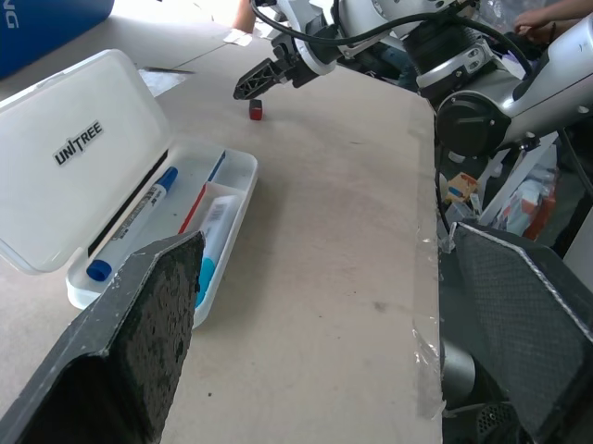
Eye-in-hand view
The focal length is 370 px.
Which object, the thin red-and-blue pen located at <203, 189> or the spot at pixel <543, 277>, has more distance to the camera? the thin red-and-blue pen located at <203, 189>
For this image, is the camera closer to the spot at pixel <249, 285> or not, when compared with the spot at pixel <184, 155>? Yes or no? yes
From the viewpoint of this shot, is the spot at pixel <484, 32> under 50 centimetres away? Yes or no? yes
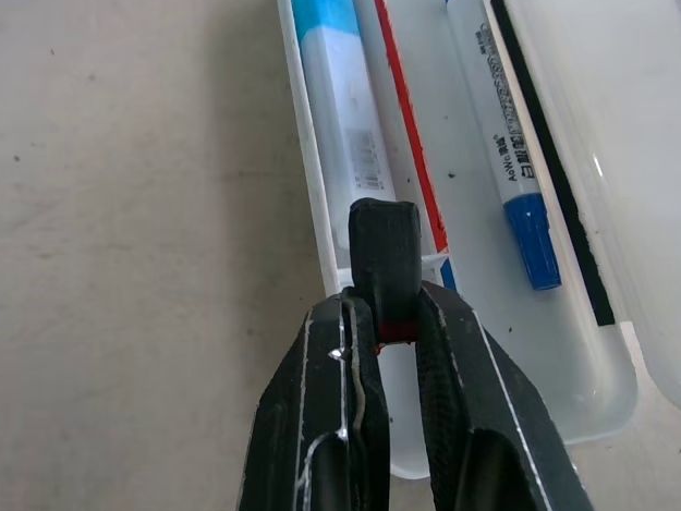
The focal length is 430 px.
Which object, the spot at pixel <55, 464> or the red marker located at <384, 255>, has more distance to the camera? the spot at pixel <55, 464>
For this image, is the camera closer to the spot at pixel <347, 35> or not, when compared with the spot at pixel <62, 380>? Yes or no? no
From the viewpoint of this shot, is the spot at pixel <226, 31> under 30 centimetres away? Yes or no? yes
